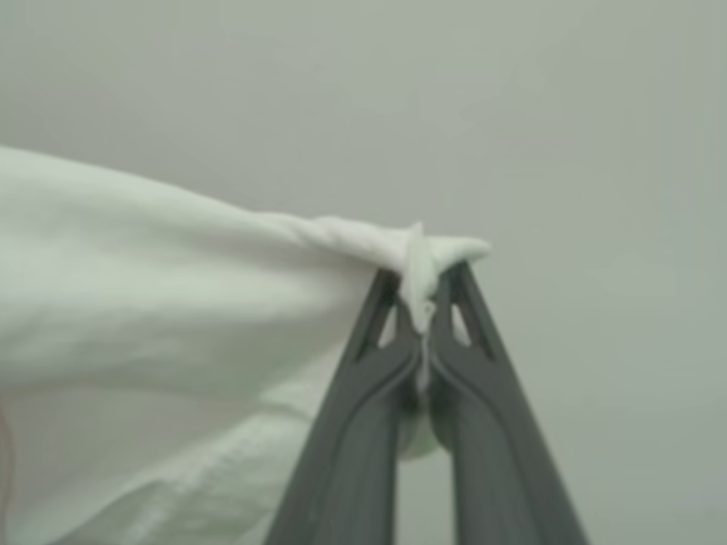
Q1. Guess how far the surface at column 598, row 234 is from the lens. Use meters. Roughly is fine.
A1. 0.45 m

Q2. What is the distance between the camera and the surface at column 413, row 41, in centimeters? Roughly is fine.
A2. 42 cm

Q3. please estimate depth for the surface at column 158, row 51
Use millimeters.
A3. 462 mm

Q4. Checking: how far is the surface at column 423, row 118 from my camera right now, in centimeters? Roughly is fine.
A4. 44 cm

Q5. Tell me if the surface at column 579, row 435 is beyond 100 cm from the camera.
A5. No

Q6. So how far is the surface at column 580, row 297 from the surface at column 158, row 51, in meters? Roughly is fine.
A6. 0.37 m

